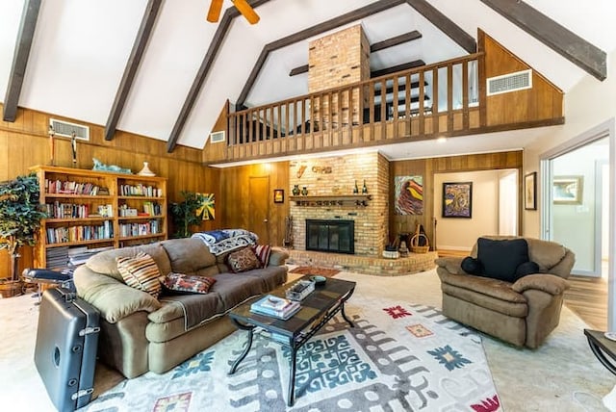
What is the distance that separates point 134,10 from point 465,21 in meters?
4.89

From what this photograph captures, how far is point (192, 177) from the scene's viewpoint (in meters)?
6.68

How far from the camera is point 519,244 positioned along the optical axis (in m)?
2.83

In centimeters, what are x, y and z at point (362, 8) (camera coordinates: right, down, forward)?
(95, -347, 460)

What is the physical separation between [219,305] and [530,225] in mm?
4977

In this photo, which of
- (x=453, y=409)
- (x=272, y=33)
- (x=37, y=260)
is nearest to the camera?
(x=453, y=409)

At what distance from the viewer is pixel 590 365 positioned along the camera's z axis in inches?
82.4

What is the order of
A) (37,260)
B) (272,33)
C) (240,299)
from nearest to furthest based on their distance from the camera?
(240,299), (37,260), (272,33)

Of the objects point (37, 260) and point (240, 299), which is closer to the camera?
point (240, 299)

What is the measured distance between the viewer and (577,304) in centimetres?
335

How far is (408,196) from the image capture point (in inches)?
240

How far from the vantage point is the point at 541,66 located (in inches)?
128

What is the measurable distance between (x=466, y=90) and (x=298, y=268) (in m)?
4.16

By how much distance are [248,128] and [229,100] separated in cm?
89

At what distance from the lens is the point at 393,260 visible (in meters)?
4.91

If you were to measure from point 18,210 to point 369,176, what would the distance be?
5412 mm

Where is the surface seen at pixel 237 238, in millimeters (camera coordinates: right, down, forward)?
(-990, 451, 3668)

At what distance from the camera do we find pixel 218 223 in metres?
7.36

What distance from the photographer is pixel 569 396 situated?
5.78 feet

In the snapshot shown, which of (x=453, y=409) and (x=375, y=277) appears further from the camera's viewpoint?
(x=375, y=277)

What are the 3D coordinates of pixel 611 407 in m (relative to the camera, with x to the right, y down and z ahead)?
(1.84, 1.22, 1.58)

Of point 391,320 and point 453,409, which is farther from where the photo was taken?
point 391,320

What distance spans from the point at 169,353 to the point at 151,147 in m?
5.04
